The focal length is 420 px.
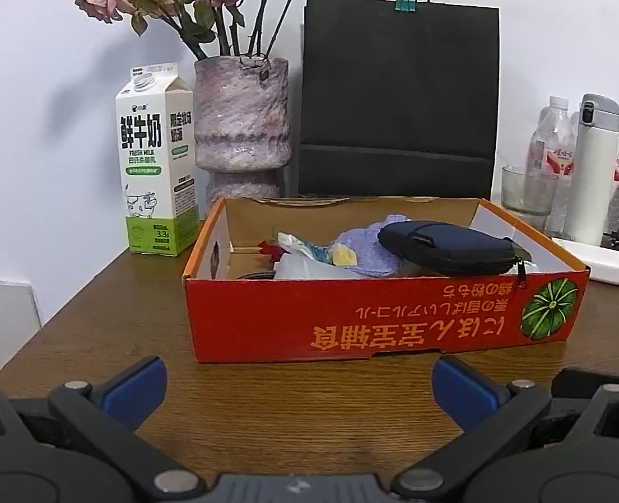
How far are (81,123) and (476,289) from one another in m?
0.664

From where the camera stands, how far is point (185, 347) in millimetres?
322

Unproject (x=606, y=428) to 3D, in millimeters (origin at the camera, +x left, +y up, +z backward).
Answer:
(-73, -43, -76)

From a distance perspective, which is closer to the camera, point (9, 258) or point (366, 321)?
point (366, 321)

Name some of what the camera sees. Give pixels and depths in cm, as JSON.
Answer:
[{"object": "lilac cloth", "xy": [372, 242], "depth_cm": 40.7}, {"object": "brown wooden table", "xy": [305, 414], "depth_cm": 25.5}, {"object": "dark blue zip pouch", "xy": [450, 248], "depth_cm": 28.4}, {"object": "red cardboard box", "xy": [361, 324], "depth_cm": 29.2}, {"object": "milk carton", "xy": [156, 161], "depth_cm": 45.4}, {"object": "black paper bag", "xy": [397, 94], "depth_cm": 49.2}]

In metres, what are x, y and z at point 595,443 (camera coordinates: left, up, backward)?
(-0.054, -0.036, -0.059)

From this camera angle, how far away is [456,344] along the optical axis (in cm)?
31.0

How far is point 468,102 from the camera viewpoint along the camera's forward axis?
47.8 cm

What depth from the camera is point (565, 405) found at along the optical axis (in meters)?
0.085

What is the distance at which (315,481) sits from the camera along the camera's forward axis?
59mm

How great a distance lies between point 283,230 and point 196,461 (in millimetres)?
325

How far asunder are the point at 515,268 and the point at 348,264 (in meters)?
0.153

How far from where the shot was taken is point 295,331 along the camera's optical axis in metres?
0.291

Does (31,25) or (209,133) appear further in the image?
(31,25)

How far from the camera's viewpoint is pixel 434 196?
0.500 m

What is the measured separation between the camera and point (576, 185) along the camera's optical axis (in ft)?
1.619

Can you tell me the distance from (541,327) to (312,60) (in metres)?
0.395
